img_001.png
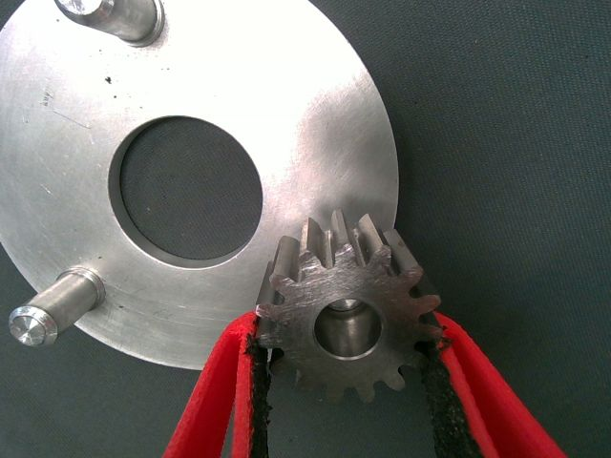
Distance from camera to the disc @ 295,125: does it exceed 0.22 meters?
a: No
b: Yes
a
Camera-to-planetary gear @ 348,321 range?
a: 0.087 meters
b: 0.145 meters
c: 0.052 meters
a
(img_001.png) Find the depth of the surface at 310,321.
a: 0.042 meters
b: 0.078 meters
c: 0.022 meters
b
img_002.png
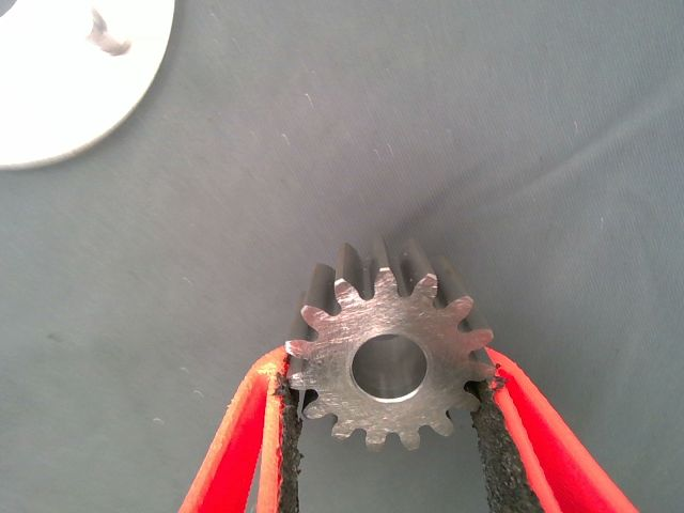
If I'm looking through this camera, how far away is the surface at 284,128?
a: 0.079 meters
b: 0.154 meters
b
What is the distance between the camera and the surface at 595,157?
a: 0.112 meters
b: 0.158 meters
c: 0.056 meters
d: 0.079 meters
b
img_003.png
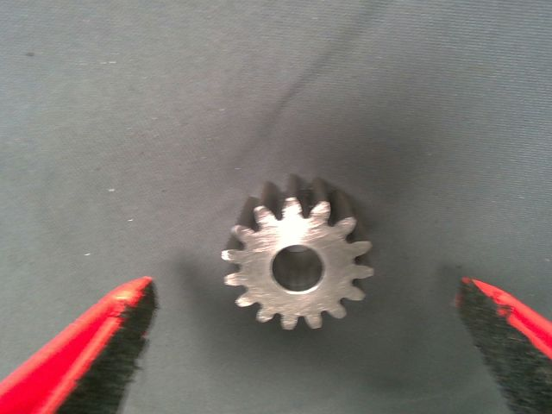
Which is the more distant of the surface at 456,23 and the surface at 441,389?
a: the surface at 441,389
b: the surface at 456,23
a
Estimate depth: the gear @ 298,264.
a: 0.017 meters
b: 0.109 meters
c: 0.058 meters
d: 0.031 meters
b
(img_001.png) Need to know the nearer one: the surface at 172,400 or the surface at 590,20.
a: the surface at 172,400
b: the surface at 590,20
b
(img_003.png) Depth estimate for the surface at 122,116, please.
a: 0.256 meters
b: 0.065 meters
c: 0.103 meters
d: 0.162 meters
c
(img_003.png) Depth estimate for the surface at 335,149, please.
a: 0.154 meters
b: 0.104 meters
b
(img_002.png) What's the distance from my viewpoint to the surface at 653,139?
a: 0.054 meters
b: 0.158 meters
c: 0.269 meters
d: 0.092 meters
b
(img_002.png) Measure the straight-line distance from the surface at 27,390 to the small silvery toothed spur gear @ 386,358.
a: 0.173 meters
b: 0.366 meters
a
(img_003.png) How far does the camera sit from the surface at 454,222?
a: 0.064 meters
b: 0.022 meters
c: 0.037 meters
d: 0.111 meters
d
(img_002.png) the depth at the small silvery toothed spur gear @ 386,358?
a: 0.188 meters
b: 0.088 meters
b
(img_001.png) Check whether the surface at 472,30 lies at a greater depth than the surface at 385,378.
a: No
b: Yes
b
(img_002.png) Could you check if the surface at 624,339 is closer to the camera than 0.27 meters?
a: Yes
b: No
a
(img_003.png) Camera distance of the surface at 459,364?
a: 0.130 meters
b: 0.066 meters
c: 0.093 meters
a
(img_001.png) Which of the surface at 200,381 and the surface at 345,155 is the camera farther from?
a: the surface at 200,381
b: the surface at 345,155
b
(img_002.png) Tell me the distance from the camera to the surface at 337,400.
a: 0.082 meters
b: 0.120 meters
a
